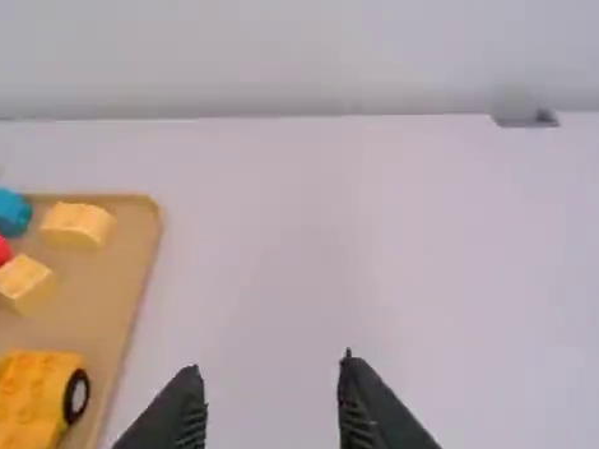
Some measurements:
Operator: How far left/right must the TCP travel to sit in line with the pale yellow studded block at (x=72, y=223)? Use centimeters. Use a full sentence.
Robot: Lining my fingers up with the pale yellow studded block at (x=72, y=223) takes a sideways move of 15.6 cm left.
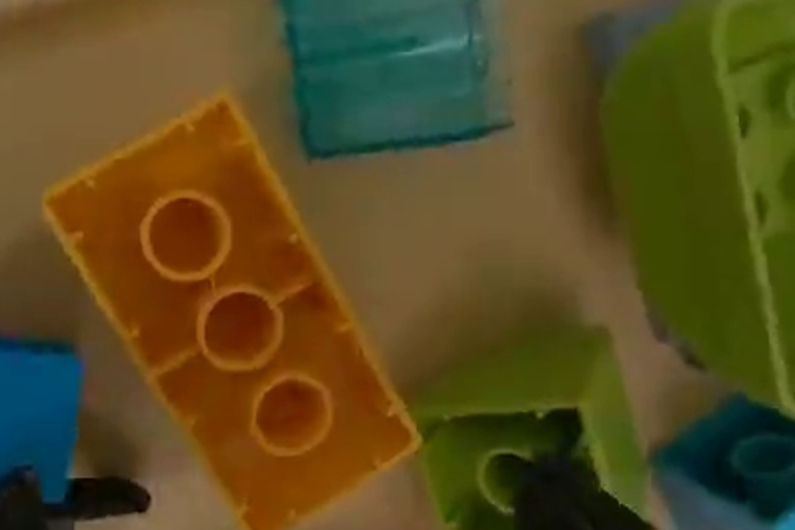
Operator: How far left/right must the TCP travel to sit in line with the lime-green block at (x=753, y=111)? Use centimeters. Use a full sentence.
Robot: Lining my fingers up with the lime-green block at (x=753, y=111) takes a sideways move of 8.3 cm right.
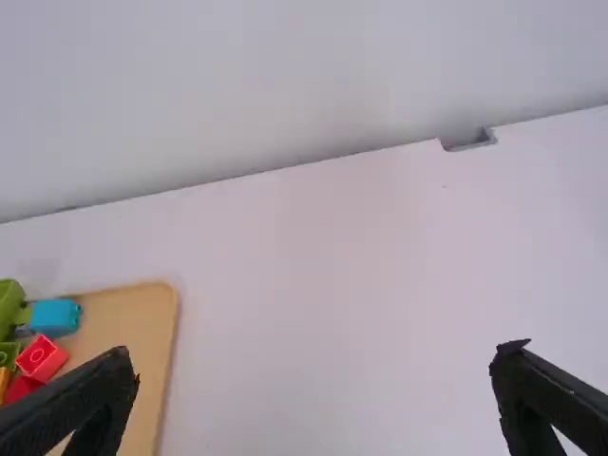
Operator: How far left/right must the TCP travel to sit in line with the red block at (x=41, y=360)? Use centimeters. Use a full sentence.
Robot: Lining my fingers up with the red block at (x=41, y=360) takes a sideways move of 26.2 cm left.
